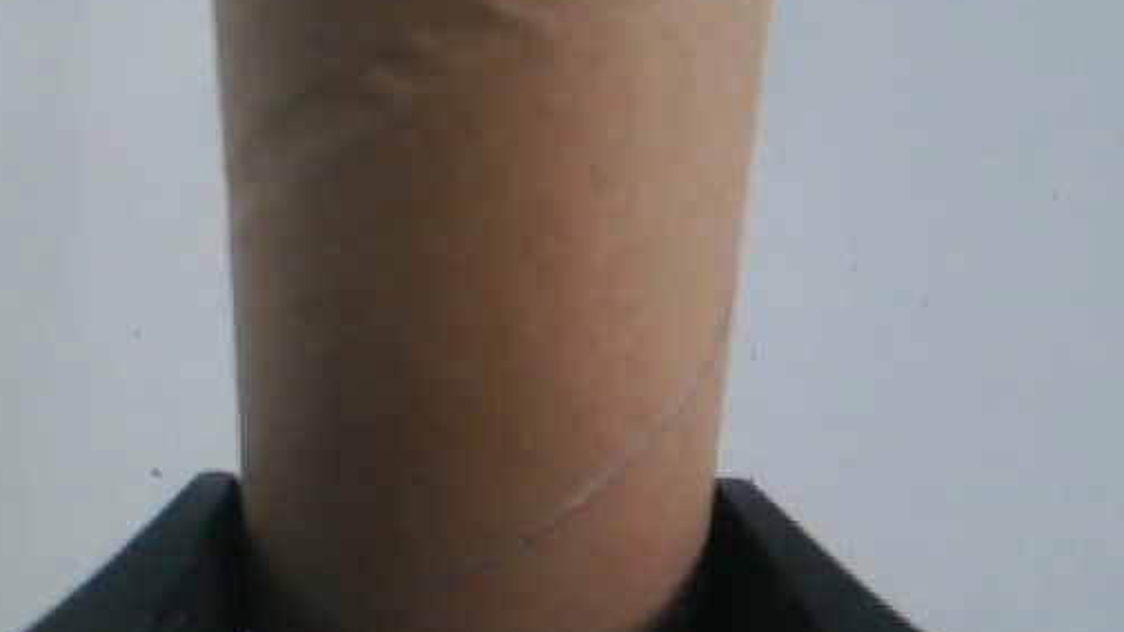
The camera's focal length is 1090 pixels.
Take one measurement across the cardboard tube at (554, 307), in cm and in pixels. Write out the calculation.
Actual span: about 4.5 cm
Edges: (239, 307), (728, 307)
Span in the image = 728 - 239 = 489 px
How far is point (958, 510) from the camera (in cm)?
39.5
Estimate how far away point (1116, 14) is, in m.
0.39
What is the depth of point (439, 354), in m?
0.09
